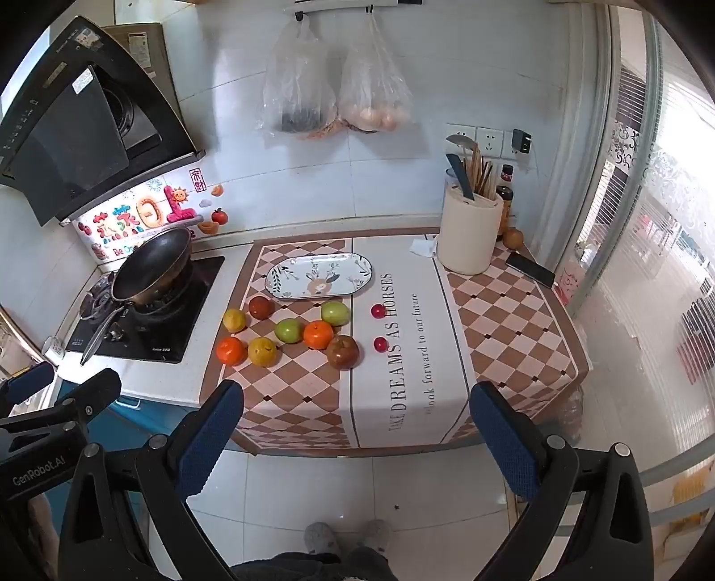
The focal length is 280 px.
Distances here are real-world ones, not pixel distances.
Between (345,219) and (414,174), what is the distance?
256mm

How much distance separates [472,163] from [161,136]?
2.581 feet

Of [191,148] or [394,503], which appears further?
[394,503]

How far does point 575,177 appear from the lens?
0.543 m

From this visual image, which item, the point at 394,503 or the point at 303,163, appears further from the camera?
the point at 394,503

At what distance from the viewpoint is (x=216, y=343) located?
0.609 meters

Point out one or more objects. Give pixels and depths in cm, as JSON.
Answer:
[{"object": "empty oval floral plate", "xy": [318, 275], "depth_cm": 72.6}, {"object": "brown apple", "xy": [343, 351], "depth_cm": 51.6}, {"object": "cream utensil holder", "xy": [468, 235], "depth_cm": 61.1}, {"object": "phone", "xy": [530, 271], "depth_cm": 68.0}, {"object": "green apple", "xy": [288, 330], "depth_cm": 57.3}]

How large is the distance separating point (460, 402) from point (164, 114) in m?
0.925

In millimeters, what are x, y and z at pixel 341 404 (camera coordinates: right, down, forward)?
(-27, 190, 495)

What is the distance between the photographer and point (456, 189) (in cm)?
61.3

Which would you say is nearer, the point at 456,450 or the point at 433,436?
the point at 433,436

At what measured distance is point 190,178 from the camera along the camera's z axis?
0.688 m

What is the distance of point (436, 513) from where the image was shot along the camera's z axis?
35.10 inches

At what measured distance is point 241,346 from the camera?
56.3 cm

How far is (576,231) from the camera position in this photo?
24.09 inches

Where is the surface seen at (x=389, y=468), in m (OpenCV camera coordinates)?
(0.147, 0.730, 1.060)

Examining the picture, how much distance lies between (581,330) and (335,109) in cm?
93.9

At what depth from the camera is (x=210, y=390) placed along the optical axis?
0.524m
